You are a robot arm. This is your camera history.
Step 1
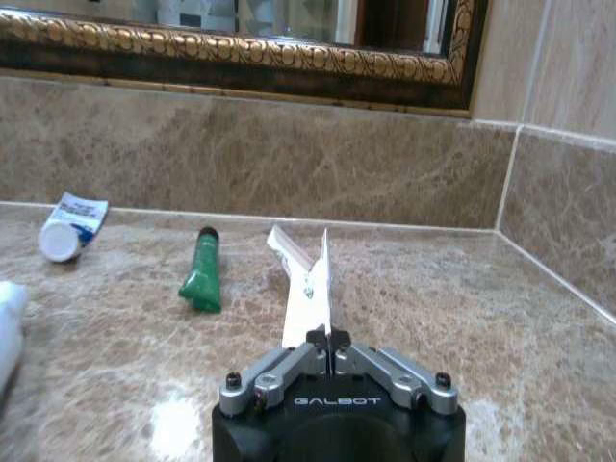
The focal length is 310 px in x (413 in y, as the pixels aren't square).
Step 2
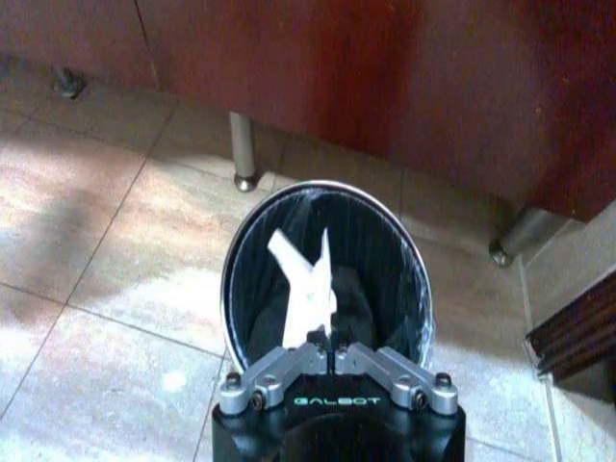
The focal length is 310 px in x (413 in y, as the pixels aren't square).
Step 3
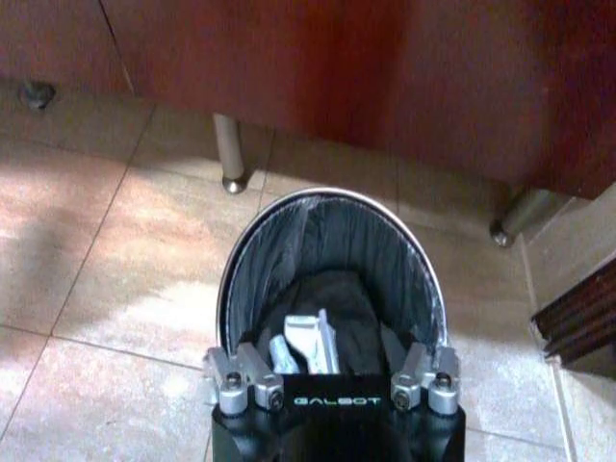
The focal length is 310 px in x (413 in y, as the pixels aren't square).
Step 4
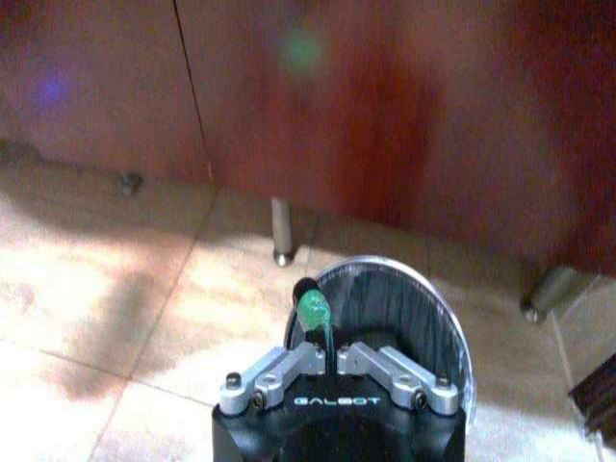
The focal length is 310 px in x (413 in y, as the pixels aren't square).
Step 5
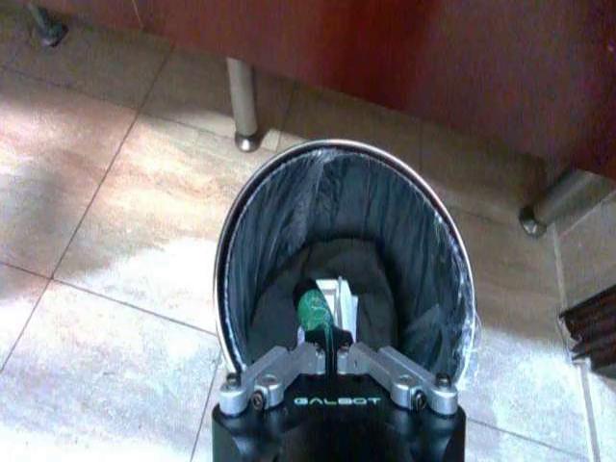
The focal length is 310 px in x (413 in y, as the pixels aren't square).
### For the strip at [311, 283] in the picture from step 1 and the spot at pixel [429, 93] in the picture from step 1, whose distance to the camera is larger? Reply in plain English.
The spot at pixel [429, 93] in the picture from step 1 is deeper.

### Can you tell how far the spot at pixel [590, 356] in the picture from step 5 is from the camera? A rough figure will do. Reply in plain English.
I'd say 512mm.

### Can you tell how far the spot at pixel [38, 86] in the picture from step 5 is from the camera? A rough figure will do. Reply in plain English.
Roughly 653mm.

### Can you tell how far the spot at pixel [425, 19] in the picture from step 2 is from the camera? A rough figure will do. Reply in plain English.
The camera is 398mm from the spot at pixel [425, 19] in the picture from step 2.

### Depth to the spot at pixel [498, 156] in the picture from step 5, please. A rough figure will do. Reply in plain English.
Estimated at 694mm.

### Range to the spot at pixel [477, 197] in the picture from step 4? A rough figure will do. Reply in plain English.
Depth: 531mm.

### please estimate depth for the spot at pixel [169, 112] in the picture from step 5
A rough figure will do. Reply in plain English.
That's 659mm.

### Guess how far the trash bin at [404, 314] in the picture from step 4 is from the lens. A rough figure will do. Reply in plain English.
I'd estimate 478mm.

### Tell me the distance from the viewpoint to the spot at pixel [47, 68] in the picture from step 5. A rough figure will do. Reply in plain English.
Roughly 670mm.

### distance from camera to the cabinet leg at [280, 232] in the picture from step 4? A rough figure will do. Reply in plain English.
I'd say 736mm.

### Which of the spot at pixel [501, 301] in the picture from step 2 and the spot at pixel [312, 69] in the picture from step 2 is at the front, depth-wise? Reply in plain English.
I'd say the spot at pixel [312, 69] in the picture from step 2.

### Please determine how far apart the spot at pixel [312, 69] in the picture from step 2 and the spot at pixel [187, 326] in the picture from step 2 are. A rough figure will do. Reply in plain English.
Somewhere around 403mm.

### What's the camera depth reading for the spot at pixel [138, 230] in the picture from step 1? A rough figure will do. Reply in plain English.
Roughly 385mm from the viewpoint.

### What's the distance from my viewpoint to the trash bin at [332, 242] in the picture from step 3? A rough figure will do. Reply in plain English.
413mm or so.

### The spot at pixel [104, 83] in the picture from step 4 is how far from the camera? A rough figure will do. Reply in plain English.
It's 574mm away.

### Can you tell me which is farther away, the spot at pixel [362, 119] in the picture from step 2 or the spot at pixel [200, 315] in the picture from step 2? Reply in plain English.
The spot at pixel [200, 315] in the picture from step 2, I'd say.

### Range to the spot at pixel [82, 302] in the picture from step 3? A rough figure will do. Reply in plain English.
The spot at pixel [82, 302] in the picture from step 3 sits about 559mm away.

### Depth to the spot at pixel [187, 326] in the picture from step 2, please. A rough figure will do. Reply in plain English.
Close to 578mm.

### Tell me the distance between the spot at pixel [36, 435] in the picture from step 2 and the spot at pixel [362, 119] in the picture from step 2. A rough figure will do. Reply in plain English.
629mm

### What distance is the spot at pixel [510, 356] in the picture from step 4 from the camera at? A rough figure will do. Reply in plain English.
The spot at pixel [510, 356] in the picture from step 4 sits about 673mm away.

